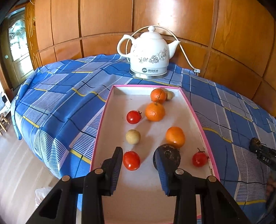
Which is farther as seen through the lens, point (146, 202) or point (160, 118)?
point (160, 118)

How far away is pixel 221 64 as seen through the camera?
0.405 meters

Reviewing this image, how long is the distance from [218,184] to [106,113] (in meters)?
0.219

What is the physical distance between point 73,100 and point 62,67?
0.442 metres

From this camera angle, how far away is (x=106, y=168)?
3.05 inches

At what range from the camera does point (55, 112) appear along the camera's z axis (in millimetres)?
231

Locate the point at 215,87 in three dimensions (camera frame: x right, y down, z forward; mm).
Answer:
(343, -119, 408)

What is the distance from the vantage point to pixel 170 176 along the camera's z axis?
0.070 meters

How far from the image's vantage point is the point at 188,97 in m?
0.312

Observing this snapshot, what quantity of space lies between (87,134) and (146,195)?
0.518 ft

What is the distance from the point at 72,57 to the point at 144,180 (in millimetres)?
918

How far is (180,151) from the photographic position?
0.596ft

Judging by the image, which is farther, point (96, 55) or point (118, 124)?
point (96, 55)

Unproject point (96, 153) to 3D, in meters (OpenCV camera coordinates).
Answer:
(-0.063, 0.062, 0.152)

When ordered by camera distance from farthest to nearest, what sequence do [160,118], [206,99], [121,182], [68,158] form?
[206,99] → [160,118] → [68,158] → [121,182]

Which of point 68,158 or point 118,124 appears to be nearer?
point 68,158

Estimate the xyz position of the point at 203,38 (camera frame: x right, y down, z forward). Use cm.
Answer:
(30.1, -34.9, 37.0)

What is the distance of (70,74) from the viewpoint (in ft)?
1.456

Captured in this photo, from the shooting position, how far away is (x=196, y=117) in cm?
21.2

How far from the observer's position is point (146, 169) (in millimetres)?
159

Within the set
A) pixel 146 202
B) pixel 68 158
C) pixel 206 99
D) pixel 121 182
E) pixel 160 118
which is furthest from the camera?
pixel 206 99

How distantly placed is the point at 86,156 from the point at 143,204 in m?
0.123

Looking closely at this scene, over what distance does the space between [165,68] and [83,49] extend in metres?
0.590
